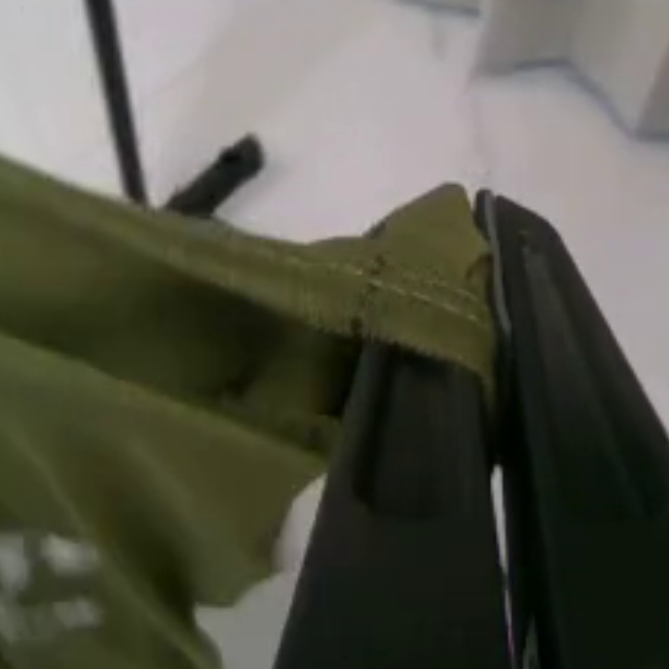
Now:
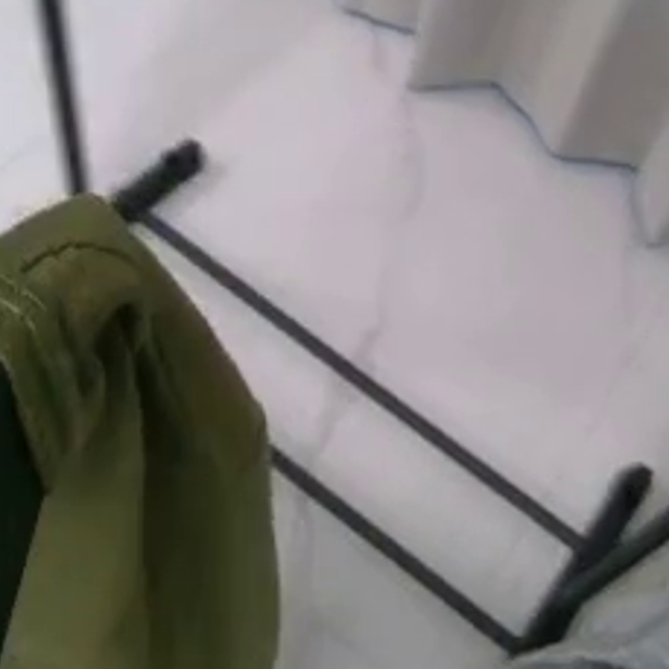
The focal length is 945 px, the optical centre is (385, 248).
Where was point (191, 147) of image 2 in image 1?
[250, 144]
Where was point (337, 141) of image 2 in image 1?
[401, 132]
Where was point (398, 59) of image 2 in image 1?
[461, 43]
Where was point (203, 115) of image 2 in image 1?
[263, 111]
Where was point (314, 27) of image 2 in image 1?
[370, 14]
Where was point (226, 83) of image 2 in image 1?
[282, 76]
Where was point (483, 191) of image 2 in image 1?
[559, 177]
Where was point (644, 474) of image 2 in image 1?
out of view
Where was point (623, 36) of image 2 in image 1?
out of view
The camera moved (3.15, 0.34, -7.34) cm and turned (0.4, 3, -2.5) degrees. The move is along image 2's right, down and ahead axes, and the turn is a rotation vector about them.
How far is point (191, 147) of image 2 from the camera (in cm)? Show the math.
Same point in image 1: (250, 144)
Lens distortion: small
With the camera's turn undone = (250, 144) rotated by (-0.4, -3, 2.5) degrees = (204, 143)
Disparity in x = 204 − 191 = 13 px
Pixels from centre = 204 − 385 = -181 px
Depth = (focal length × move right − pixels from centre × move ahead) ÷ disparity = (945 × 3.15 − (-181) × (-7.34)) ÷ 13 = (2976.75 − 1328.54) ÷ 13 = 1648.21 ÷ 13 = 126.8 cm
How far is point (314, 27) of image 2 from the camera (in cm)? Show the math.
Same point in image 1: (370, 14)
Lens distortion: small
With the camera's turn undone = (370, 14) rotated by (-0.4, -3, 2.5) degrees = (331, 19)
Disparity in x = 331 − 314 = 17 px
Pixels from centre = 331 − 385 = -54 px
Depth = (focal length × move right − pixels from centre × move ahead) ÷ disparity = (945 × 3.15 − (-54) × (-7.34)) ÷ 17 = (2976.75 − 396.36) ÷ 17 = 2580.39 ÷ 17 = 151.8 cm
